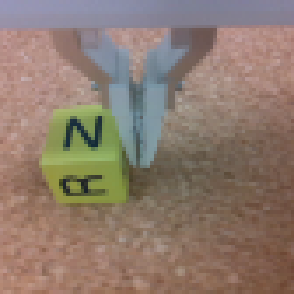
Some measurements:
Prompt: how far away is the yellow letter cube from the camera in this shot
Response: ~177 millimetres

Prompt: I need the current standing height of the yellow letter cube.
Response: ~23 millimetres

